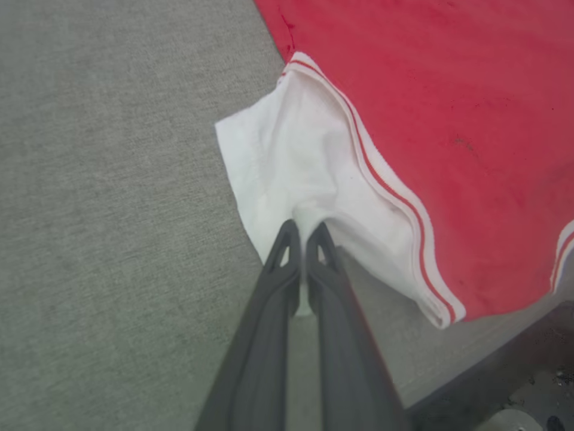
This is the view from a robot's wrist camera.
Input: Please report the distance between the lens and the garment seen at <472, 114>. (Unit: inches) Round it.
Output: Approximately 7 inches
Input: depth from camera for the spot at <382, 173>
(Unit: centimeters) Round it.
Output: Approximately 15 centimeters
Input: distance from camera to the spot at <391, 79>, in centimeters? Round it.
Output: Approximately 18 centimeters
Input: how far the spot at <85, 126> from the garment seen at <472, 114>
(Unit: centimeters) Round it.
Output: Approximately 22 centimeters
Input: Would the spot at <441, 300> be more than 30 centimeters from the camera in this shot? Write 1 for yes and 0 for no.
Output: 0
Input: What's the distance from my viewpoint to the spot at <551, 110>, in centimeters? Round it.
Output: Approximately 19 centimeters
